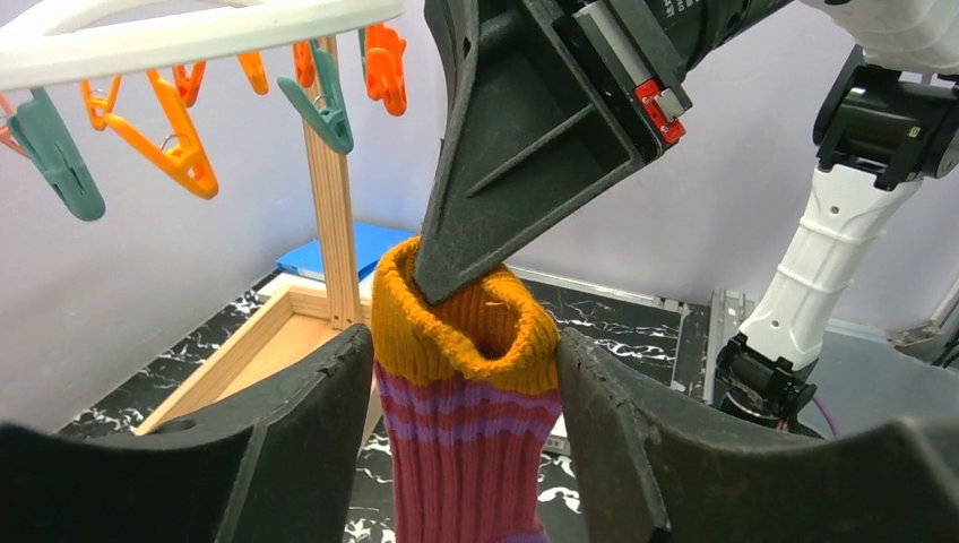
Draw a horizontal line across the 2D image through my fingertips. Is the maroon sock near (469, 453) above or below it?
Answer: below
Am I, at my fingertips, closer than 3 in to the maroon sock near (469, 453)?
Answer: yes
